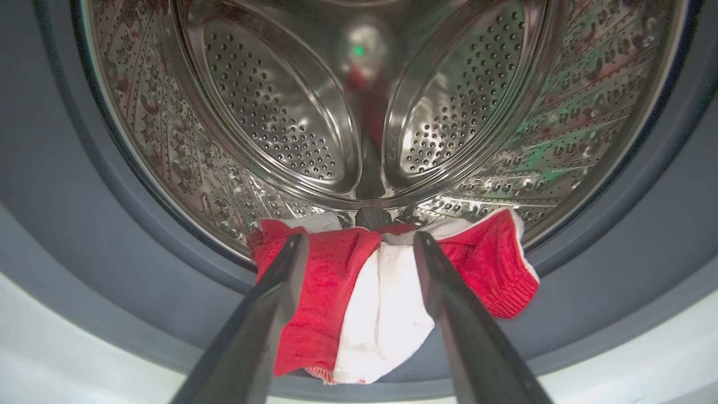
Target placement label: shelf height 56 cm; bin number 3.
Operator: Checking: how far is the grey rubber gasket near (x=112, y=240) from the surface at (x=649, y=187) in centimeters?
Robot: 27.3
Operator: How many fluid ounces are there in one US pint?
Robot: 16 fluid ounces
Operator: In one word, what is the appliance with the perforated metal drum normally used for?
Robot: Washing
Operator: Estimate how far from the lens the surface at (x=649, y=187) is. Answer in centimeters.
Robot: 12.2
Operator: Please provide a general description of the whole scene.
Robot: The photo looks into the perforated metal drum of a front-loading laundry machine. Red and white fabric lies across the lower edge of the opening, on the grey rim. Two dark gripper fingers extend from the bottom of the view towards the fabric.
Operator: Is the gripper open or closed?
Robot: It is open.
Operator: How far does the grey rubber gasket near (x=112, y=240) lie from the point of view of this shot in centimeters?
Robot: 14.2
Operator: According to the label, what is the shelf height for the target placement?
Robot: The shelf height is 56 cm.
